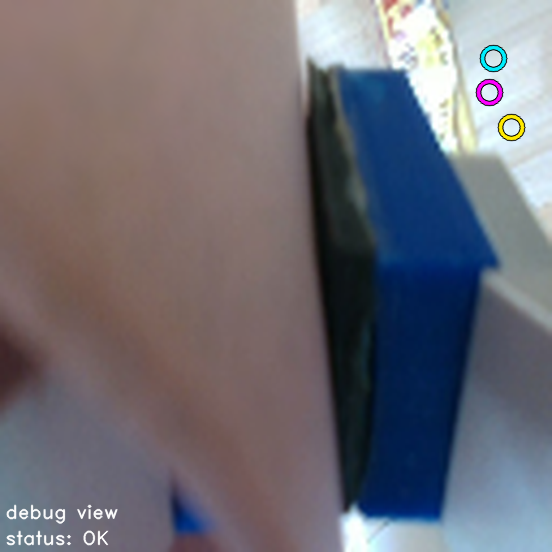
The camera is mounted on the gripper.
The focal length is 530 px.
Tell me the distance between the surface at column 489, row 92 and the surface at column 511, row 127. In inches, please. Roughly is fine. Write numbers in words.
one inch

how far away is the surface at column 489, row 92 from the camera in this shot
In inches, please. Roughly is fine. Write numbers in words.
seventeen inches

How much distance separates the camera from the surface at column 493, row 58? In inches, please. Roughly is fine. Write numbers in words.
seventeen inches

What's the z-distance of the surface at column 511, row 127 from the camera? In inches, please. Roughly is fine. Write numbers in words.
seventeen inches

